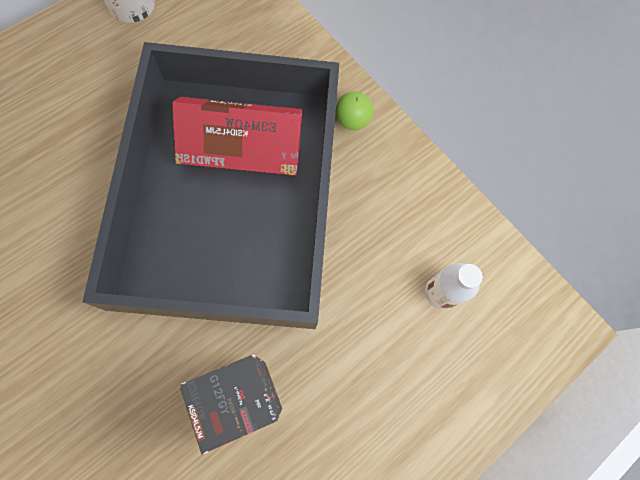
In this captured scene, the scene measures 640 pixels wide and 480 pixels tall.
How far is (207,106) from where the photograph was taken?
0.651 metres

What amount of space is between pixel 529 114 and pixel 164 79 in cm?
124.1

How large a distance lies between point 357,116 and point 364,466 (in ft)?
1.653

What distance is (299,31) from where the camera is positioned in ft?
2.656

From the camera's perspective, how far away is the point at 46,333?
637 millimetres

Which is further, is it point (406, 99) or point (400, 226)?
point (406, 99)

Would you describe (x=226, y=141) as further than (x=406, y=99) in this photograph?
No

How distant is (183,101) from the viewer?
657mm

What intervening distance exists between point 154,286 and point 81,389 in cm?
16.4

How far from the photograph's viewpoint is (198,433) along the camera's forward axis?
1.394ft

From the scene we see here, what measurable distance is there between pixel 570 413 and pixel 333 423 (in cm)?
30.5

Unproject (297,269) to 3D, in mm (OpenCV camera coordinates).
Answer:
(-33, 44, 681)

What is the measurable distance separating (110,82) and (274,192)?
337 mm

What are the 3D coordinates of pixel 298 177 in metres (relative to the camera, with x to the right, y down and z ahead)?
(-0.034, -0.099, 0.724)

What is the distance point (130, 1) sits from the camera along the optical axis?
0.749m

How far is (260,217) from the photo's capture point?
27.61 inches

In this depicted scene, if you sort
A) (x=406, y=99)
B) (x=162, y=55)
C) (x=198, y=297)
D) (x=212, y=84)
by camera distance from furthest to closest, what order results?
1. (x=406, y=99)
2. (x=212, y=84)
3. (x=162, y=55)
4. (x=198, y=297)

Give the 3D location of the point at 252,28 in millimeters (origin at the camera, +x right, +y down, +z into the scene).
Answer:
(-119, -373, 806)

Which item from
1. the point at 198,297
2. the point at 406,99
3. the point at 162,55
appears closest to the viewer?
the point at 198,297

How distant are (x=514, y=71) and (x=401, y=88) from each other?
408 millimetres

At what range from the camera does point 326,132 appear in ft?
2.195

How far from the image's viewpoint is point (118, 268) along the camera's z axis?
2.131 feet

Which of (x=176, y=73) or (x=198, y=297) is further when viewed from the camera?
(x=176, y=73)
